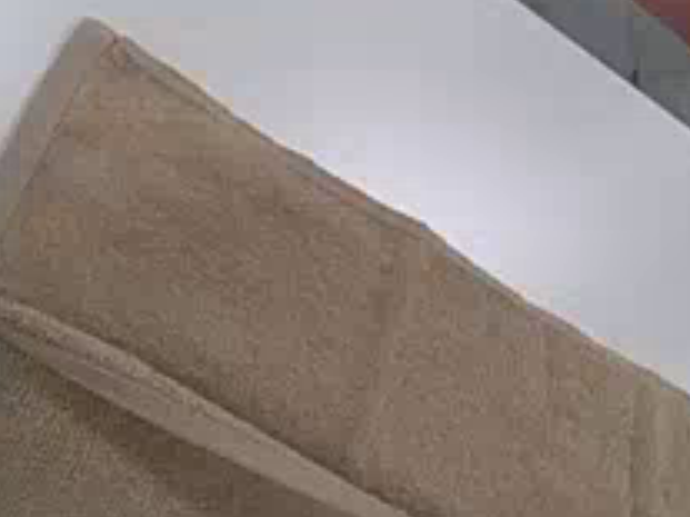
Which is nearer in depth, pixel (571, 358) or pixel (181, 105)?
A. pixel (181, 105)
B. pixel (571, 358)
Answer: A
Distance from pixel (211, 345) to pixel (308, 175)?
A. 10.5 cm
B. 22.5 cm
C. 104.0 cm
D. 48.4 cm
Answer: A
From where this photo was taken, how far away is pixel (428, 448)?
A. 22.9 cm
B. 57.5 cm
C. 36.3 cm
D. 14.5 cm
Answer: C
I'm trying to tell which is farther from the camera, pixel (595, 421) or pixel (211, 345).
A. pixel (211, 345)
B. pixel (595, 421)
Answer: B
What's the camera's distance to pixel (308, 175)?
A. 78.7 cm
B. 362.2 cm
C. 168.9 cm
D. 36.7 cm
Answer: D
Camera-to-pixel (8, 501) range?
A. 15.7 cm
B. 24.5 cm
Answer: B
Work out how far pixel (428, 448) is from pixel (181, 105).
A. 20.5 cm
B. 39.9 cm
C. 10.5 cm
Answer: A
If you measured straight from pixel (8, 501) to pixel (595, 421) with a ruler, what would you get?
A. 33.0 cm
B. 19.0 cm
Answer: A
